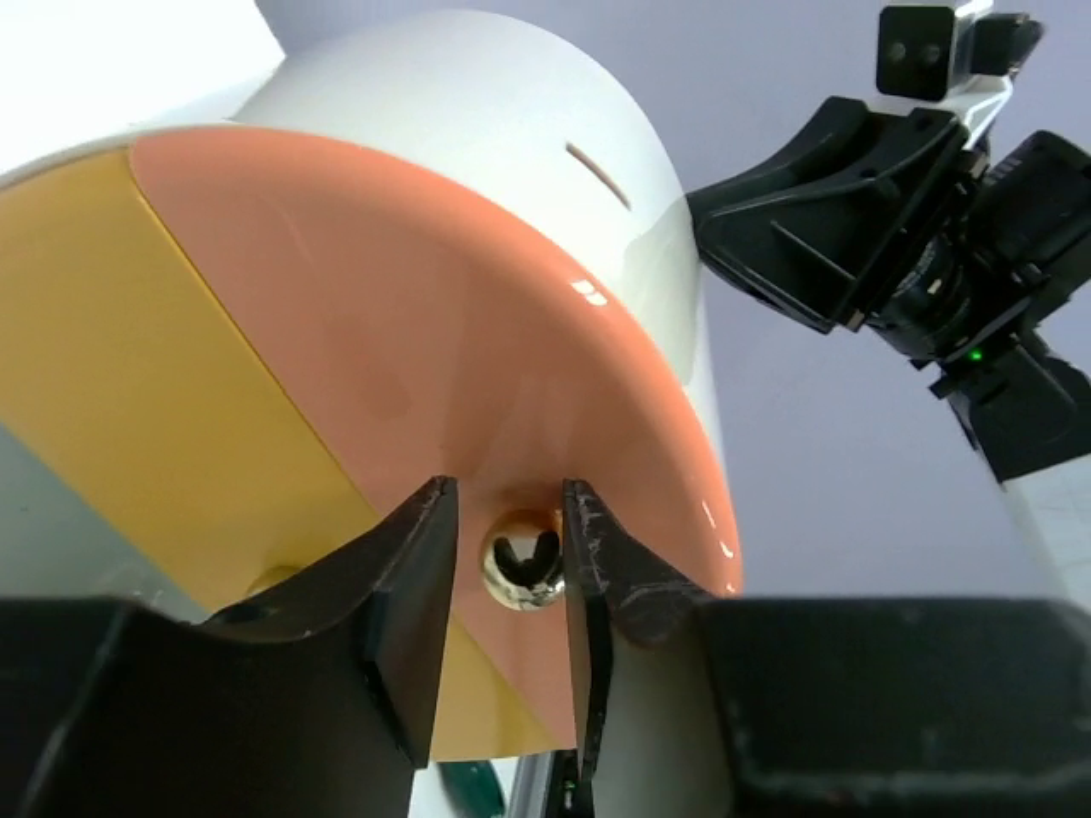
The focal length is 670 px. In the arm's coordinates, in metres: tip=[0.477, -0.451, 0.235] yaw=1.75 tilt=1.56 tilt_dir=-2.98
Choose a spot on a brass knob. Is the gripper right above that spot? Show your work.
Brass knob: pixel (524, 564)
Spot straight below the gripper: (508, 490)
Gap right in the image: about 0.013 m
Gap up in the image: about -0.013 m
Image right, in the arm's axes = (cos(yaw), sin(yaw)) = (cos(1.75), sin(1.75)) = (-0.178, 0.984)
Image up, in the arm's axes = (-sin(yaw), cos(yaw)) = (-0.984, -0.178)
Move = gap right * image right + gap up * image up = 0.013 * (-0.178, 0.984) + (-0.013) * (-0.984, -0.178) = (0.010, 0.015) m
Target = tip + move = (0.477, -0.451) + (0.010, 0.015) = (0.487, -0.436) m
Length of the move = sqrt(0.010^2 + 0.015^2) = 0.018 m
Lined up (within 0.02 m)? 0.018 < 0.02, so yes
